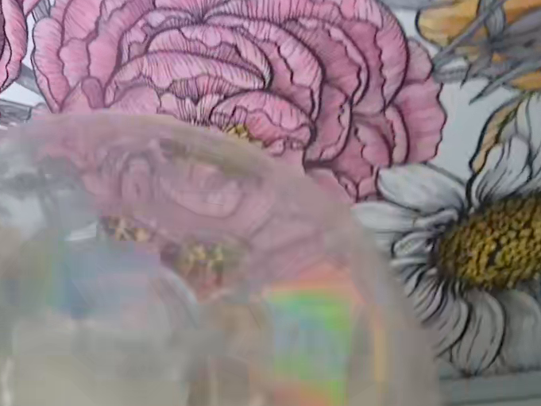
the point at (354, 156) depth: 17.7 inches
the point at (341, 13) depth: 14.7 inches
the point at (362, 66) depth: 15.7 inches
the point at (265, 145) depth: 17.7 inches
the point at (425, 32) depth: 15.0 inches
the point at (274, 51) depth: 15.5 inches
